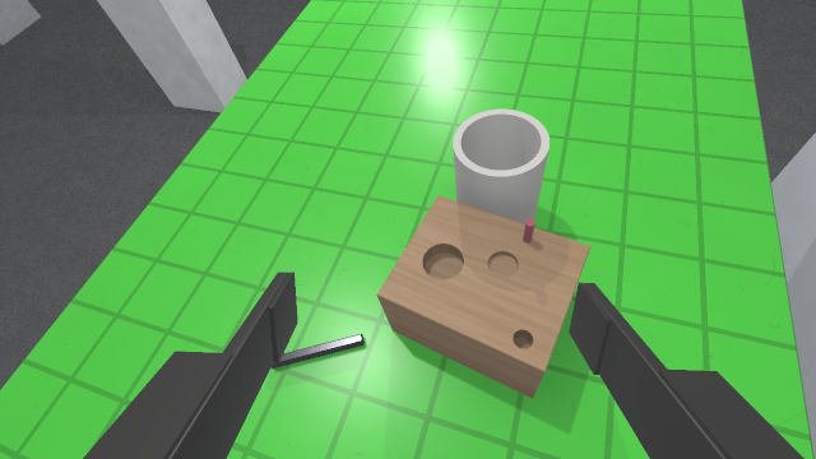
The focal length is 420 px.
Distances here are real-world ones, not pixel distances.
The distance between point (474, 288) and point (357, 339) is 93 mm.
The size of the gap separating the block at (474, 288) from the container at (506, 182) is 5 mm.
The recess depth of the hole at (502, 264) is 4 mm.
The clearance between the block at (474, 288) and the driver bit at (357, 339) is 20 mm.
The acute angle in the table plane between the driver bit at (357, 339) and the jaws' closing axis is 14°.
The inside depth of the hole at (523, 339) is 12 mm.
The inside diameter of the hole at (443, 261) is 24 mm.
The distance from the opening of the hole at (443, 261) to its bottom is 11 mm.
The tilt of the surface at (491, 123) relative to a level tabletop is 89°.
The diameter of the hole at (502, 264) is 17 mm.
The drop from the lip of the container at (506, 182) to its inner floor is 80 mm.
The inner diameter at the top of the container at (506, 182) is 48 mm.
